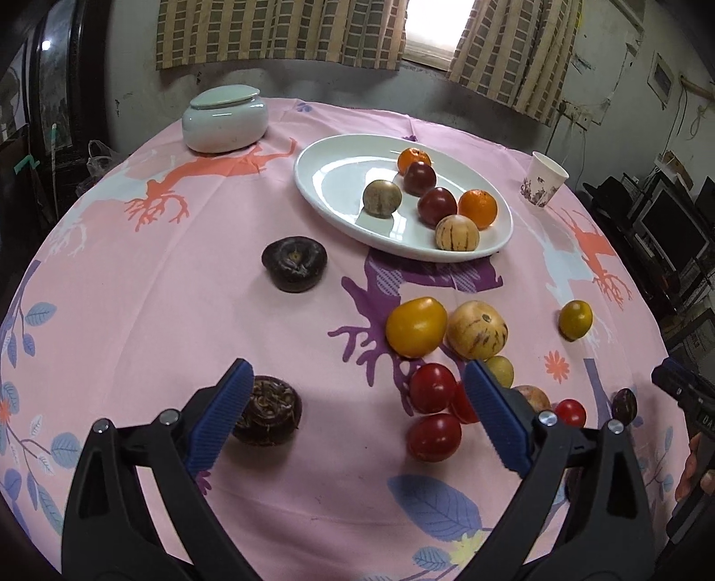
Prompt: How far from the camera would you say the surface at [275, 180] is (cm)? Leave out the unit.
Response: 29.0

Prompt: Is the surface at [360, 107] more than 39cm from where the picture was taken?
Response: yes

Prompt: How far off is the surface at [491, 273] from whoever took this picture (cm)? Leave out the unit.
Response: 25.5

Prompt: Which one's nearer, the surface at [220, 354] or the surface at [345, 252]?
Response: surface at [220, 354]

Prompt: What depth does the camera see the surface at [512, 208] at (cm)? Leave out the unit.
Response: 35.7

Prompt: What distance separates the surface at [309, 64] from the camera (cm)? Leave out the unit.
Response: 74.4

